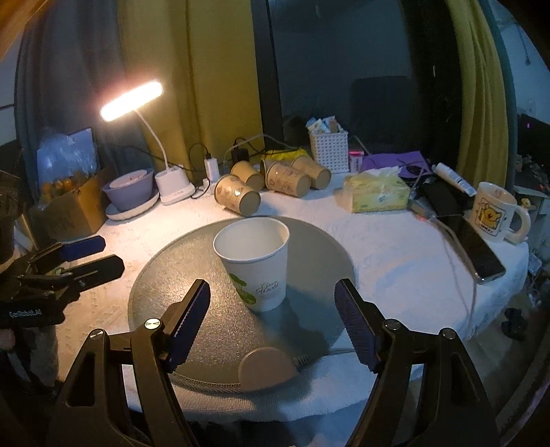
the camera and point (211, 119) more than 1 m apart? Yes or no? no
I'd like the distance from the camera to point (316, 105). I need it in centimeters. The camera is 63.0 cm from point (316, 105).
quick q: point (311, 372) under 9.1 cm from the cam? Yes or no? no
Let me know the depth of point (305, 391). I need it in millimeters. It's 138 mm away.
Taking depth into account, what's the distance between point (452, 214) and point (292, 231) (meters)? I'd say 0.316 m.
